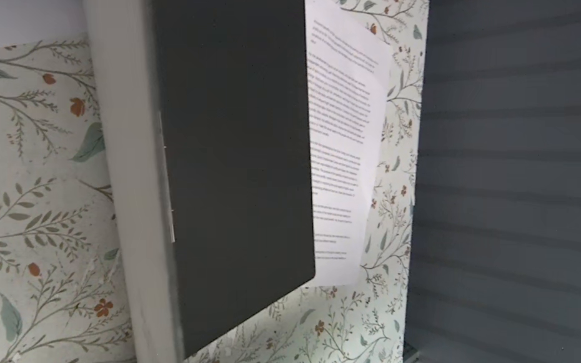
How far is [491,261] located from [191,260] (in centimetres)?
55.1

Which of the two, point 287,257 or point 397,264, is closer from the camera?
point 287,257

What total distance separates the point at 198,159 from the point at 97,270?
0.121 meters

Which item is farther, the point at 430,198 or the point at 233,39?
the point at 430,198

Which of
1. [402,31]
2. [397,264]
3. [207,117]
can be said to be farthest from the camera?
[397,264]

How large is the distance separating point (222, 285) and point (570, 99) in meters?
0.553

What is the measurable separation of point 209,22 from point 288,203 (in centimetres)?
19.3

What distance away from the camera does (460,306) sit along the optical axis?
77.4cm

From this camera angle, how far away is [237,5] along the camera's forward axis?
1.230ft

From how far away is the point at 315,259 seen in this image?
1.681 ft

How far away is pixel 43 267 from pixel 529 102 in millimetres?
689

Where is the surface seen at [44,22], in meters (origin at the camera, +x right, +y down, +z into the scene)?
(-0.152, -0.093, 0.238)

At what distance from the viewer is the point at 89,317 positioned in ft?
0.902

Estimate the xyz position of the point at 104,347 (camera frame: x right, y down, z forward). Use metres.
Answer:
(-0.138, 0.116, 0.286)

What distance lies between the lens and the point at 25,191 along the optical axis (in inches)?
9.15

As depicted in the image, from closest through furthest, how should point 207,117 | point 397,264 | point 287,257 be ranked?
point 207,117 → point 287,257 → point 397,264

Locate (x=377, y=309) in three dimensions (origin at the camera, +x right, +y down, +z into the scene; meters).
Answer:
(0.118, 0.177, 0.656)

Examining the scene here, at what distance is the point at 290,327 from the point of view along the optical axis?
1.585ft

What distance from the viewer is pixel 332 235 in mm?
540

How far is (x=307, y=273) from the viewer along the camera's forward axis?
499 millimetres

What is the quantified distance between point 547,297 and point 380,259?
0.807ft

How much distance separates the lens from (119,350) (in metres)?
0.297
